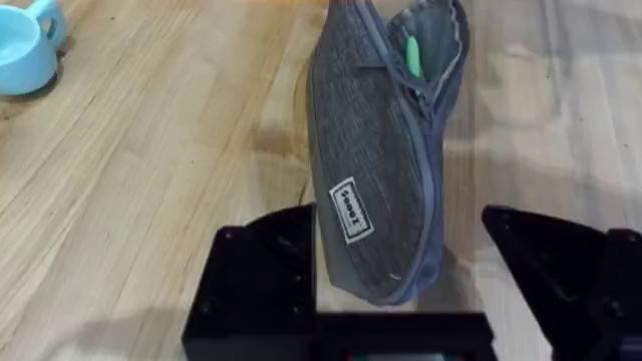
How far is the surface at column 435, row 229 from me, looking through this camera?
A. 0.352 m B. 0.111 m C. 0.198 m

C

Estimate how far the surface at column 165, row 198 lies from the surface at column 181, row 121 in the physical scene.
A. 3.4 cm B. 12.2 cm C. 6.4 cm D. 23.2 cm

C

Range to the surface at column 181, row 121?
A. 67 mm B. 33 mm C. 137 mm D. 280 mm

D

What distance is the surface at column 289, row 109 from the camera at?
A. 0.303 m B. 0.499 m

A

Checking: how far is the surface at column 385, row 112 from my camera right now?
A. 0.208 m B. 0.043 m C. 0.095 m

A

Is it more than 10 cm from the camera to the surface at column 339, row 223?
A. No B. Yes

B

